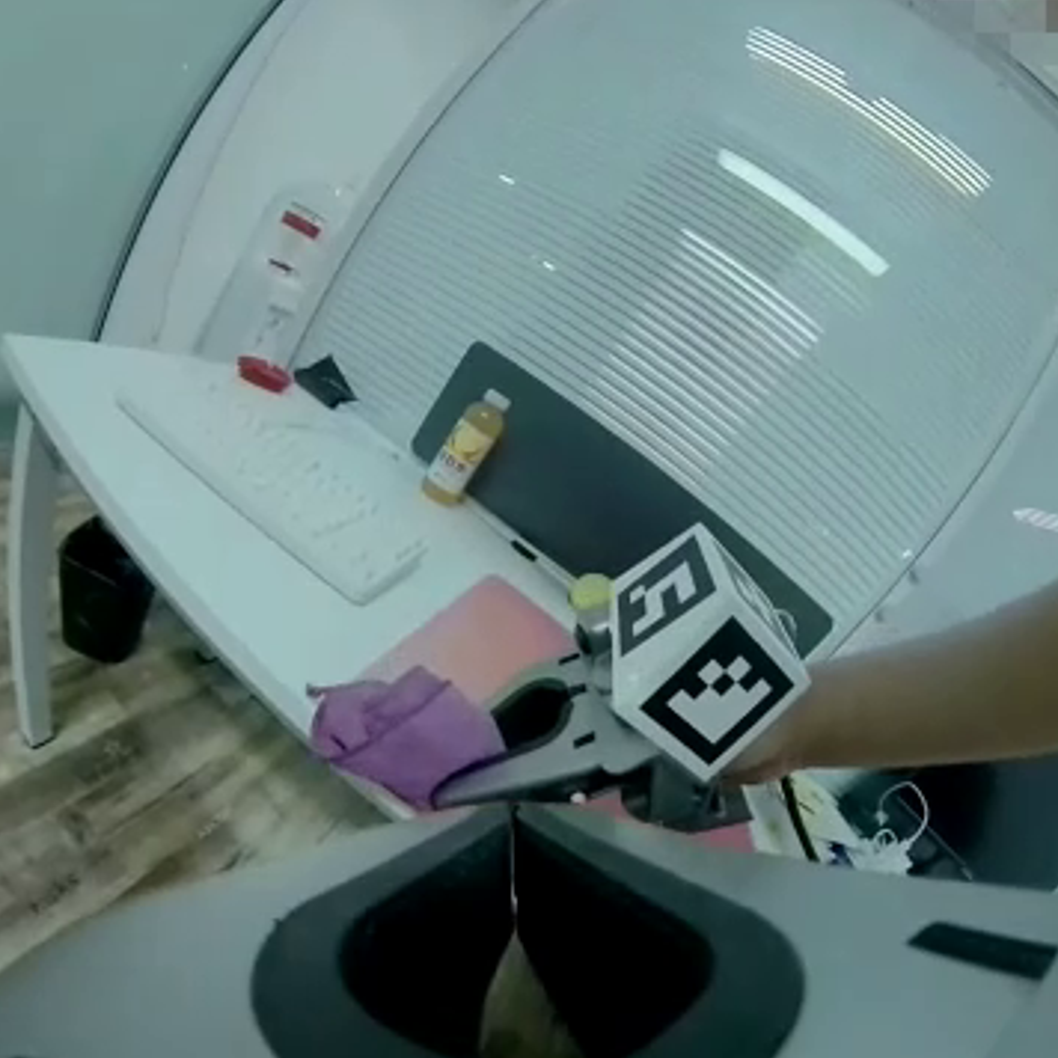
The width across the purple cloth located at (411, 729) works out to 7 cm.
The purple cloth located at (411, 729) sits 22 cm from the camera.
